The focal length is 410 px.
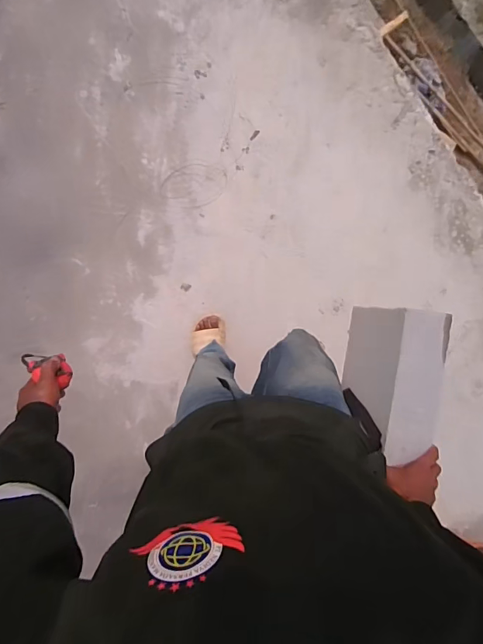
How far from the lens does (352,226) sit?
151.8cm

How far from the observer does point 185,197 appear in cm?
146.6

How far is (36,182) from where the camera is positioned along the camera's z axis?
4.622ft

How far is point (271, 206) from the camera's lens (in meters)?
1.488

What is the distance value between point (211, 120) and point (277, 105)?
23.7 centimetres

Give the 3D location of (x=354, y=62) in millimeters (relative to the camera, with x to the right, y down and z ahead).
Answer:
(400, -919, 1462)

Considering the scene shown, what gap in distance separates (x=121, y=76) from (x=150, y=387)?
107.7 cm

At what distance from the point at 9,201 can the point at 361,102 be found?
127.8cm

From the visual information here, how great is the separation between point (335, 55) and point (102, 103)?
0.823 meters

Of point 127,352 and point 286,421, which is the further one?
point 127,352

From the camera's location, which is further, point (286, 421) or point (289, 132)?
point (289, 132)

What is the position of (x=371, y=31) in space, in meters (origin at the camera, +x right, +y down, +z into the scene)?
(0.467, -1.042, 1.485)

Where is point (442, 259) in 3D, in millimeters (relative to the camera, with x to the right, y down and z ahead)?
(750, -235, 1545)

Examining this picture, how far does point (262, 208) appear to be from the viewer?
4.879 feet

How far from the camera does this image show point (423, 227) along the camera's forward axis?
1537 mm

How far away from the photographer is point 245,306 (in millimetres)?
1511

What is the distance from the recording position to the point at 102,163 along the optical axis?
1414 millimetres

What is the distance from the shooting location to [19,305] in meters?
1.391

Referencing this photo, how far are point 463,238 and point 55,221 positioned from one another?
1.482 meters

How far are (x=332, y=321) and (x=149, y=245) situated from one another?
71.7 centimetres
